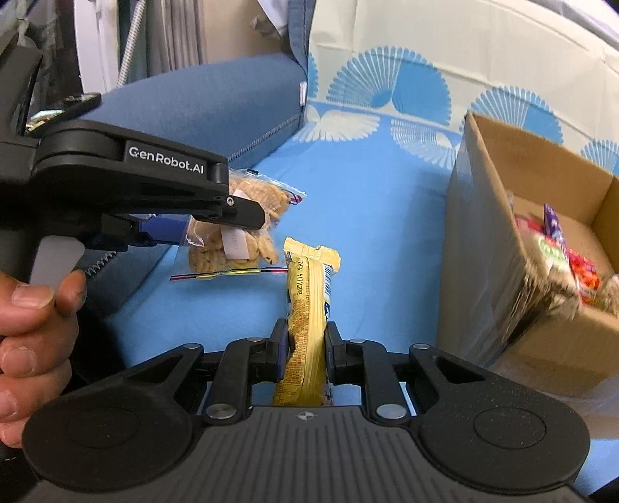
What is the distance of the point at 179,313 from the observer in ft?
0.775

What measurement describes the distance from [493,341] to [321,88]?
2.070ft

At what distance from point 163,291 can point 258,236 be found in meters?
0.127

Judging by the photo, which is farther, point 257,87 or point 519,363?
point 257,87

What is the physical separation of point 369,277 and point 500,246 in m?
0.145

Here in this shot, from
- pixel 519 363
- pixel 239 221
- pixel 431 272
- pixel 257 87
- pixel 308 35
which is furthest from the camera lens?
pixel 308 35

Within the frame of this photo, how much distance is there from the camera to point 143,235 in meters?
0.182

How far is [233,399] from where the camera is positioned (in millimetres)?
61

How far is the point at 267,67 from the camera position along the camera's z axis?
461 millimetres

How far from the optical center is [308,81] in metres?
0.570

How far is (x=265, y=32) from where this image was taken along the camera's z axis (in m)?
0.602

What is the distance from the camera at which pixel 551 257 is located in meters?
0.181

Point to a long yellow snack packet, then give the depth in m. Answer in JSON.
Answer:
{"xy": [307, 305], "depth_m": 0.137}

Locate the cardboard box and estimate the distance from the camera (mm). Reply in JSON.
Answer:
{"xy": [476, 251], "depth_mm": 185}

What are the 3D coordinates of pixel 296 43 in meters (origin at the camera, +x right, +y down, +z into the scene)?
(-0.023, -0.499, 0.533)

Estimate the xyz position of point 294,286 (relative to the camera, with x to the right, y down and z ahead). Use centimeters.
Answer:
(-0.6, 1.4, 14.5)

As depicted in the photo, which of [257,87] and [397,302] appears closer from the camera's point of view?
[397,302]

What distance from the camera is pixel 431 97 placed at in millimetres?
517

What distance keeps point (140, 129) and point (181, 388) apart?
10.51 inches
